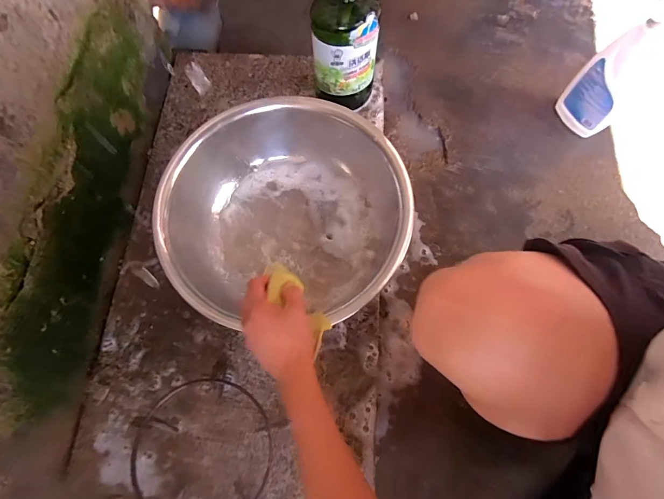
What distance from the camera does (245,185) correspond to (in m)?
0.637

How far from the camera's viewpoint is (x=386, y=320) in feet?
1.982

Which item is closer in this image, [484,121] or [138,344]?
[138,344]

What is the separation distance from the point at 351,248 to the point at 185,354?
0.315m

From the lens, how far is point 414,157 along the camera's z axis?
69.9 cm

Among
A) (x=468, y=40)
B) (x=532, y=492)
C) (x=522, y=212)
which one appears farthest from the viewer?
(x=468, y=40)

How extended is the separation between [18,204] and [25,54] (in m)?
0.186

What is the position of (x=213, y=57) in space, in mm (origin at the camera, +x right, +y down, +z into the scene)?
(-250, -406, 753)

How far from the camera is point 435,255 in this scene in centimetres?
63.0

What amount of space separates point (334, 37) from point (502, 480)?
699 millimetres

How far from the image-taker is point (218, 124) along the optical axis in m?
0.568

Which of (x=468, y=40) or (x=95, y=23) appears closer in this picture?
(x=95, y=23)

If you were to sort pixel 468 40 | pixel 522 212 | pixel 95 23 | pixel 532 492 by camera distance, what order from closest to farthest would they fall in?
pixel 532 492
pixel 95 23
pixel 522 212
pixel 468 40

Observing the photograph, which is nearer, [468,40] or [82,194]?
[82,194]

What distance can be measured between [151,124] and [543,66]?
809 millimetres

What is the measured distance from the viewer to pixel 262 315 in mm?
365

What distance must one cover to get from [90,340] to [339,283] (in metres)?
0.409

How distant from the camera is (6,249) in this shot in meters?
0.426

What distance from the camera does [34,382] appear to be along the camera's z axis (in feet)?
1.536

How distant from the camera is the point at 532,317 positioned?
217 mm

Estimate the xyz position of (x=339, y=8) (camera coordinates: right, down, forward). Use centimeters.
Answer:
(1.2, -35.6, 52.5)

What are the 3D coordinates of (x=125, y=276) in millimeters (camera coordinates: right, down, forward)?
(-351, 46, 603)

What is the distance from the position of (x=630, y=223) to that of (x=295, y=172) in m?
0.604
